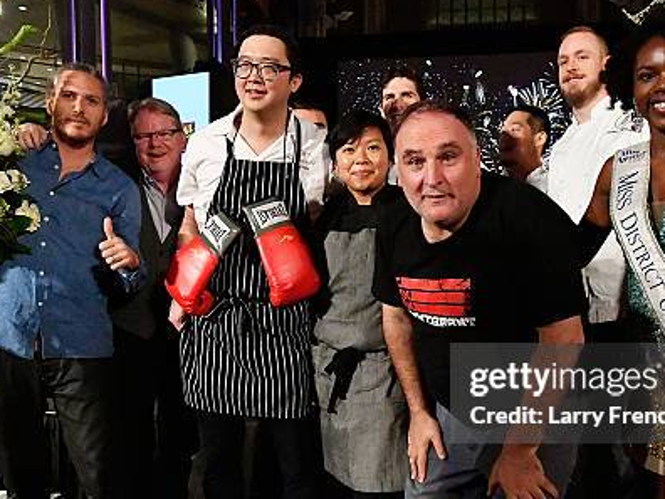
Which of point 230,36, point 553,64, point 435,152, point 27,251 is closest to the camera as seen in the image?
point 435,152

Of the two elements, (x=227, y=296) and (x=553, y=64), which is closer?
(x=227, y=296)

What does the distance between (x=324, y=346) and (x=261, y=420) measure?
0.31 metres

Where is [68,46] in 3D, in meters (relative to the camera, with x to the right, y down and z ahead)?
(-2.89, -2.22, 8.31)

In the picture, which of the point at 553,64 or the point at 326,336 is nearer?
the point at 326,336

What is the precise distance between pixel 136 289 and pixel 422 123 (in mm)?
1090

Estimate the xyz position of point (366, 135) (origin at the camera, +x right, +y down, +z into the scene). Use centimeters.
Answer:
(10, -34, 221)

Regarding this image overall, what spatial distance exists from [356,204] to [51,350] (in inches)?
40.0

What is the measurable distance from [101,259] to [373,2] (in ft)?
45.4

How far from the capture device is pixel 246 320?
225 cm

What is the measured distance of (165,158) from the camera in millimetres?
2834

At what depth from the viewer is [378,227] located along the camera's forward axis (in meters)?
1.94

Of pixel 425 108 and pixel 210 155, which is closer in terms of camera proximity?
pixel 425 108

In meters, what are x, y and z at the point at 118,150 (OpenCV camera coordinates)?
(-0.81, -0.37, 2.84)

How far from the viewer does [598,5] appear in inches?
562

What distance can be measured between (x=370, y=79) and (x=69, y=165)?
684 cm

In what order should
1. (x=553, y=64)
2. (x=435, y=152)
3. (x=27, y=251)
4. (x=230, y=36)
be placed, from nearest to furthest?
(x=435, y=152)
(x=27, y=251)
(x=553, y=64)
(x=230, y=36)

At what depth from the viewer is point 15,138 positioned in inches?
92.0

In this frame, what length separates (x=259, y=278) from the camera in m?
2.25

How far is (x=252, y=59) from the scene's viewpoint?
221 centimetres

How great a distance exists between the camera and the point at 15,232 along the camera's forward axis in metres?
2.11

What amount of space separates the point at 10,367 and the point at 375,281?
1158 mm

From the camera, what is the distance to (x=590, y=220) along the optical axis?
1.95 m
